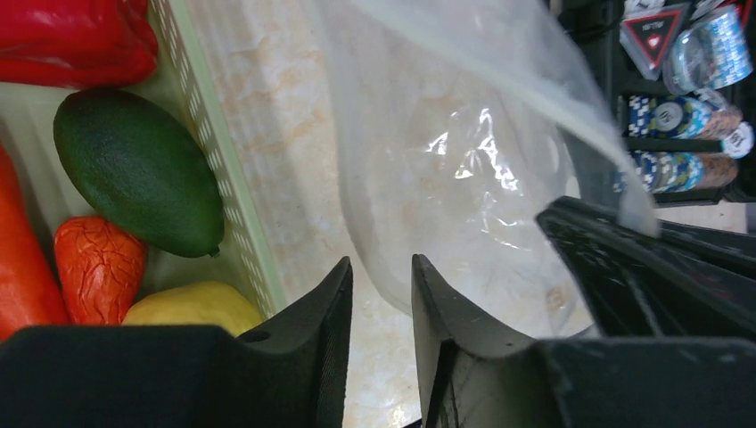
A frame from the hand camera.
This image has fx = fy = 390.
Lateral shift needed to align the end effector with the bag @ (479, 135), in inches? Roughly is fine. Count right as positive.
+3
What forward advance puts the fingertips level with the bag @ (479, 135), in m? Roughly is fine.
0.19
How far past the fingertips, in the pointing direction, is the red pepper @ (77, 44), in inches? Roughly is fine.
3
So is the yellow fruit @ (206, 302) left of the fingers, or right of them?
left
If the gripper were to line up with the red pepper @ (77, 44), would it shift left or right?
left
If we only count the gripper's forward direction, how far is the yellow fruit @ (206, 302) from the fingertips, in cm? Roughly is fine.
1
